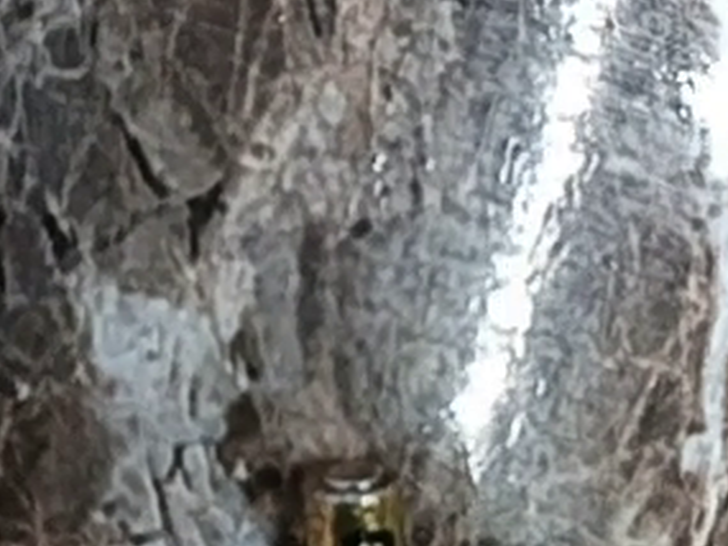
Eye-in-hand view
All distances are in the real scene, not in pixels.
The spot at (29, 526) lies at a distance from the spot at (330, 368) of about 3.7 cm.
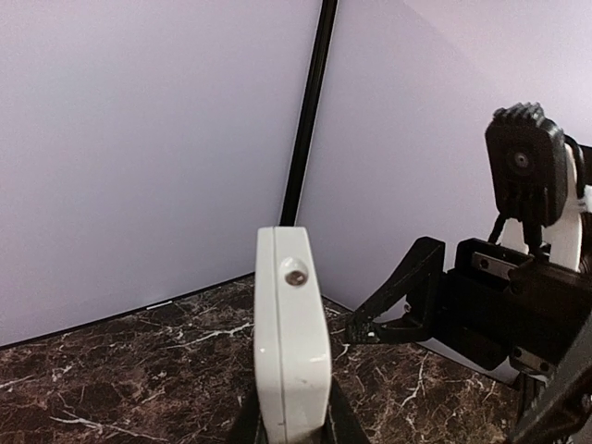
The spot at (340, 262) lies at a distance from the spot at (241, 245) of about 26.6 cm.
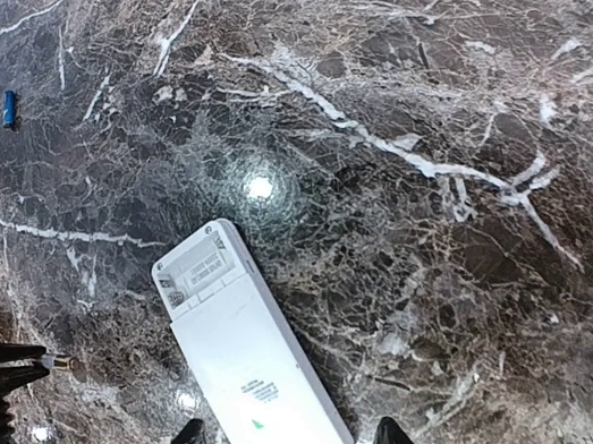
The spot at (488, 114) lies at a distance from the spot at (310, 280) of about 12.0 cm.
